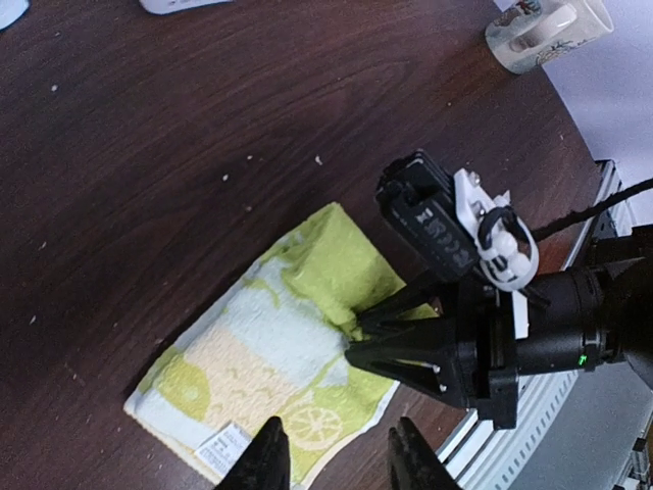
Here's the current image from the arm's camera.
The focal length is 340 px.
how far away is the small white tag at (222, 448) from the gripper's fingertips in x, y and z? use cm and camera axes x right, y down, z forward, measuring from the fingertips. (-7.0, 6.6, 8.8)
